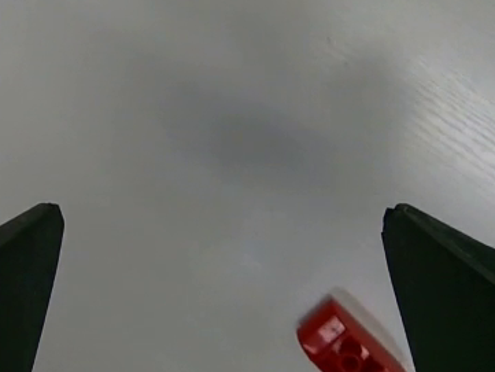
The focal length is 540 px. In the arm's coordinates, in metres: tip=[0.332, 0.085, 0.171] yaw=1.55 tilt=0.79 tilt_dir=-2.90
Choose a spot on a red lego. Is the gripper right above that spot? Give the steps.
Red lego: at (337, 343)
Going straight down, the gripper lands at: (300, 144)
Gap right in the picture ≈ 0.025 m
Gap up in the picture ≈ -0.116 m
Picture right, in the arm's axes = (cos(yaw), sin(yaw)) = (cos(1.55), sin(1.55)) = (0.021, 1.000)
Picture up, in the arm's axes = (-sin(yaw), cos(yaw)) = (-1.000, 0.021)
Move = gap right × picture right + gap up × picture up = 0.025 × (0.021, 1.000) + (-0.116) × (-1.000, 0.021) = (0.117, 0.023) m
Target = tip + move = (0.332, 0.085) + (0.117, 0.023) = (0.449, 0.108) m
Length of the move = √(0.117² + 0.023²) = 0.119 m
Lined up (within 0.02 m)? 0.119 ≥ 0.02, so no
